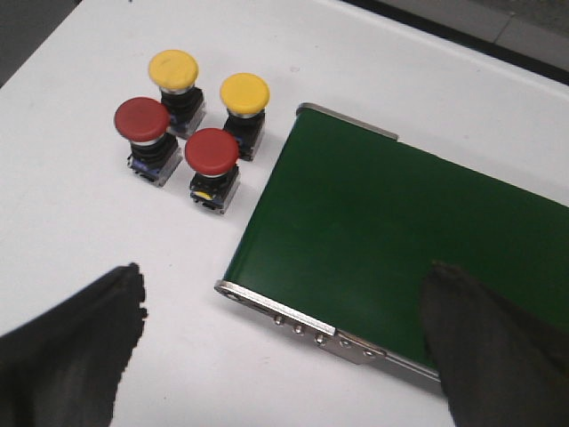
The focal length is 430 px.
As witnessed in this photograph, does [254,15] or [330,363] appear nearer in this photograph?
[330,363]

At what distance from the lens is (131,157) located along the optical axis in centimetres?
36.2

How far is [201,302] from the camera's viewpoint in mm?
341

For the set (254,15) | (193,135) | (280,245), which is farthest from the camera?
(254,15)

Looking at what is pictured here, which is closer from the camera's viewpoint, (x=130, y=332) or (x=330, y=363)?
(x=130, y=332)

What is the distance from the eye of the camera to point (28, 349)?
0.225 ft

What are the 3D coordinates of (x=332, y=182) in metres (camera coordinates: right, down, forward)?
(0.035, -0.008, 0.318)

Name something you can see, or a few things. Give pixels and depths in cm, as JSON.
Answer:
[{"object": "yellow button", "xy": [174, 68], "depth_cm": 34.2}, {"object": "red button", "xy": [143, 119], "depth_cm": 31.8}]

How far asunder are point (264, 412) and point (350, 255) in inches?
5.10

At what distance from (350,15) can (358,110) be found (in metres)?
0.130

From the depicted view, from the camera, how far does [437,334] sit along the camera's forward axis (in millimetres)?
103

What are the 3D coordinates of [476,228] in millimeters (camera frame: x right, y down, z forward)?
(137, 25, 314)

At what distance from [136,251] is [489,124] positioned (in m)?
0.356

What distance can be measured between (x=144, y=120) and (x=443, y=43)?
0.343m

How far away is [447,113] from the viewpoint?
44.3 centimetres

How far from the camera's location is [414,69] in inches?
18.28

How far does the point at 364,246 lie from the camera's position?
300 millimetres

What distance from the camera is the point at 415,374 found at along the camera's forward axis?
0.335 m
